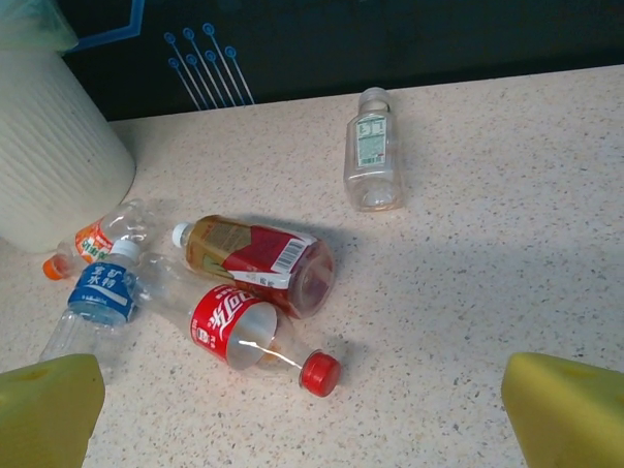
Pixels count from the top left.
Q: To grab the cola bottle located at (241,329) from the side while staying clear of the green-labelled bottle located at (372,157), approach from its right or left side, camera's view?
A: left
Q: If you stuck a marker halfway between the cola bottle located at (241,329) and the green-labelled bottle located at (372,157), which side of the marker would the cola bottle located at (241,329) be on, left or right?
A: left
Q: Turn the image a quarter turn anticlockwise: which of the green-labelled bottle located at (372,157) or the cola bottle located at (241,329) is then nearer the right-hand edge?
A: the cola bottle
